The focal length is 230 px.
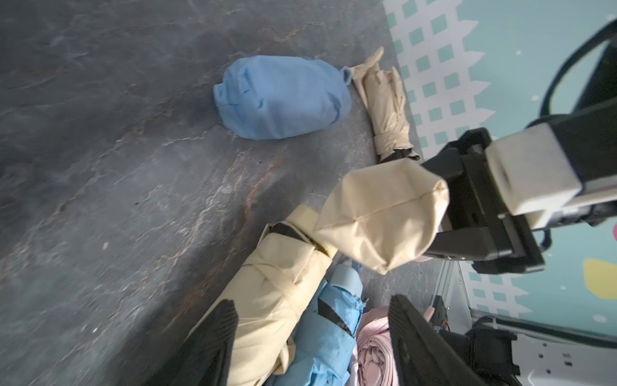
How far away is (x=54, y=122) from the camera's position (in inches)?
5.11

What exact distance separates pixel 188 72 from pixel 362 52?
1.093 ft

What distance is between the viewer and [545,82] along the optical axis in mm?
440

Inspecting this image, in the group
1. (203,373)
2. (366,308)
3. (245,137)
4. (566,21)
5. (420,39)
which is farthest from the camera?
(420,39)

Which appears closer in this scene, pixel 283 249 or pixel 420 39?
pixel 283 249

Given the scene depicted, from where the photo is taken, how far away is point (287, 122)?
205mm

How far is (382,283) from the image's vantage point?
1.226 feet

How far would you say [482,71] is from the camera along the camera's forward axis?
1.600ft

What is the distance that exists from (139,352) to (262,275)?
85mm

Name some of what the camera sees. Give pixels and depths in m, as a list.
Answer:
- white fence (439, 99): 0.558 m
- beige sleeve (380, 218): 0.122 m
- table (100, 142): 0.144 m
- blue sleeve (283, 95): 0.190 m
- bare beige umbrella (276, 292): 0.164 m

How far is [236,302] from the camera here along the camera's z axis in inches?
6.01

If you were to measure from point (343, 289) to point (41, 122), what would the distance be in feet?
0.827

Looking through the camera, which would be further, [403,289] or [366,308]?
[403,289]

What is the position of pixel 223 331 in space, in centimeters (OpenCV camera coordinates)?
(-3.1, 4.6, 8.5)

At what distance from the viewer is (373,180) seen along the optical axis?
0.130 m

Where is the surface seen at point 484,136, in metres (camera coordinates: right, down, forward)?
(0.142, -0.043, 0.184)

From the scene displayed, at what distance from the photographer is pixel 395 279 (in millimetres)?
409

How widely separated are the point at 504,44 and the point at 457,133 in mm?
185
